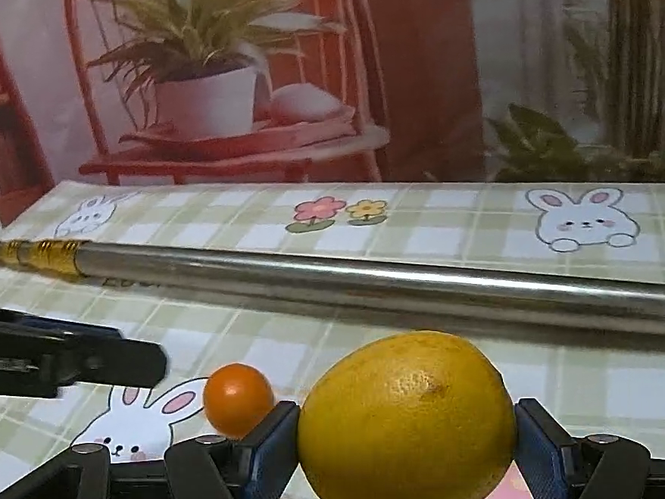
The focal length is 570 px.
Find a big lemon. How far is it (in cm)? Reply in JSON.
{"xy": [410, 430], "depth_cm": 11.3}
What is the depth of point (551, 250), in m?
0.377
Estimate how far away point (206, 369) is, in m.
0.326
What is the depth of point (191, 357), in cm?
33.7
